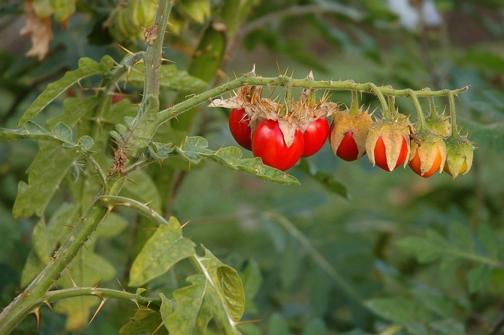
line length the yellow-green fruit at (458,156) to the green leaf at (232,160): 8.2cm
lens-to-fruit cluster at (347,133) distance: 26.8cm
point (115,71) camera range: 26.1cm
